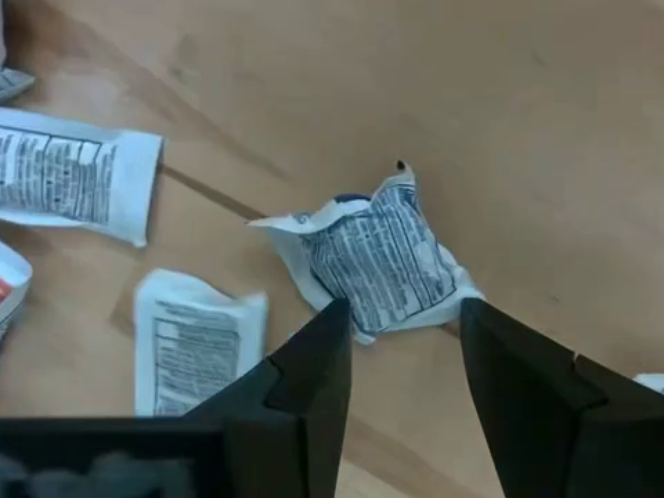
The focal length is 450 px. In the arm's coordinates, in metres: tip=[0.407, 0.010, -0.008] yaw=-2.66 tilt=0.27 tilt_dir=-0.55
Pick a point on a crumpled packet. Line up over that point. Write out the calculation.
Crumpled packet: at (376, 270)
Spot straight below the gripper: (414, 324)
Error right in the picture ≈ -0.009 m
Error up in the picture ≈ 0.014 m
Picture right, in the arm's axes = (cos(yaw), sin(yaw)) = (cos(-2.66), sin(-2.66)) = (-0.886, -0.463)
Picture up, in the arm's axes = (-sin(yaw), cos(yaw)) = (0.463, -0.886)
Move = error right × picture right + error up × picture up = -0.009 × (-0.886, -0.463) + 0.014 × (0.463, -0.886) = (0.014, -0.008) m
New position = tip + move = (0.407, 0.010) + (0.014, -0.008) = (0.421, 0.002) m
Length of the move = √(0.014² + (-0.008)²) = 0.016 m
Lined up already (within 0.02 m)? 0.016 < 0.02, so yes
